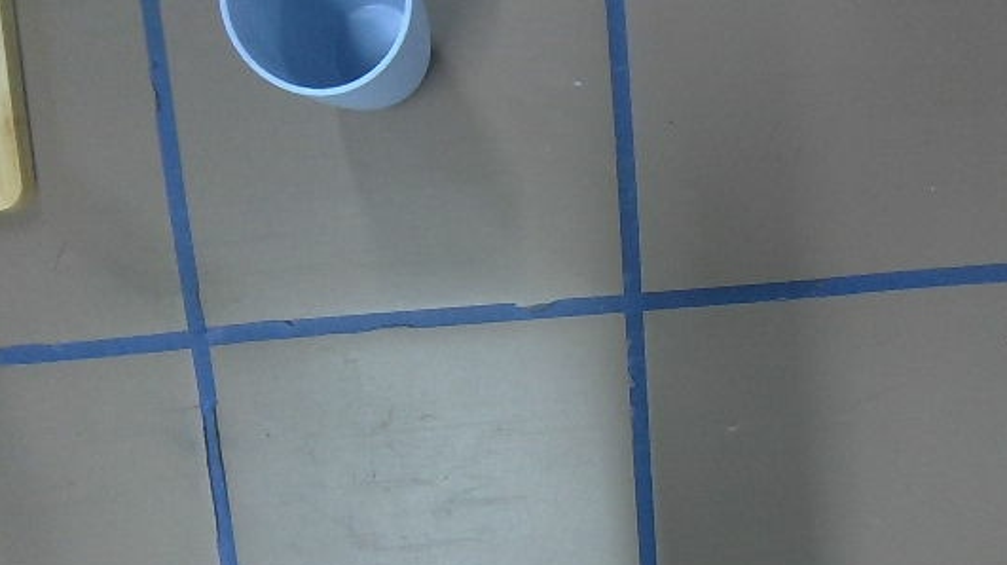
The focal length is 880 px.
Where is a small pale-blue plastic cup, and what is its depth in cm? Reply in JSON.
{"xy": [327, 25], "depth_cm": 43.8}
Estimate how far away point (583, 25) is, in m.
0.45
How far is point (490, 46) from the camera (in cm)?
45.1
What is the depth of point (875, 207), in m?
0.46
